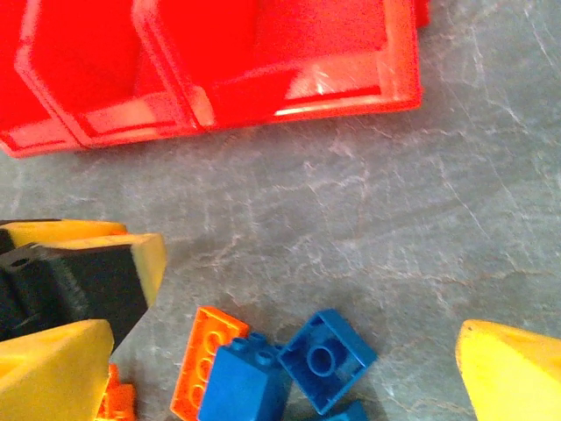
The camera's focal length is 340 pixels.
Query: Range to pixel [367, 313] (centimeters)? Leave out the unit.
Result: 16.9
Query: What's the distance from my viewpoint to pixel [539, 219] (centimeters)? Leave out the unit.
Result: 14.1
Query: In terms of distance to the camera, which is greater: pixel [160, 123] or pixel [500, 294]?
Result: pixel [160, 123]
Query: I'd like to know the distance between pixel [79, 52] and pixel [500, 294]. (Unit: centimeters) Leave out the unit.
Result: 30.1
